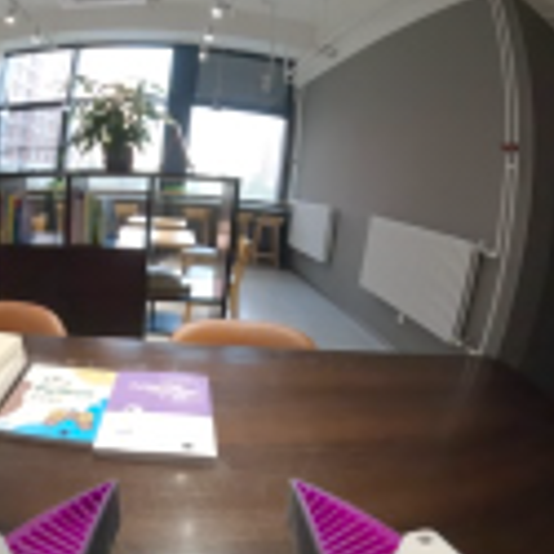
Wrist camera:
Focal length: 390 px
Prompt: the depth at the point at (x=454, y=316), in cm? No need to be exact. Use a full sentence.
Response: From the lens, the point at (x=454, y=316) is about 258 centimeters away.

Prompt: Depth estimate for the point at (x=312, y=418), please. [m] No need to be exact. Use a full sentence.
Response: Measured from the camera, the point at (x=312, y=418) is 0.74 meters away.

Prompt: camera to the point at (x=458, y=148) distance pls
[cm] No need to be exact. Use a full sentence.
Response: The distance between the lens and the point at (x=458, y=148) is 266 centimeters.

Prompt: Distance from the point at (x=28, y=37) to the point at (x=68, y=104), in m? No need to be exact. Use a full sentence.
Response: The point at (x=68, y=104) and the point at (x=28, y=37) sit about 1.52 meters from each other.

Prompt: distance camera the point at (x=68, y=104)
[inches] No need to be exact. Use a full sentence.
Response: From where the picture was taken, the point at (x=68, y=104) is about 213 inches away.

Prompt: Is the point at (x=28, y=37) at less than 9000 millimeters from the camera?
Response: Yes.

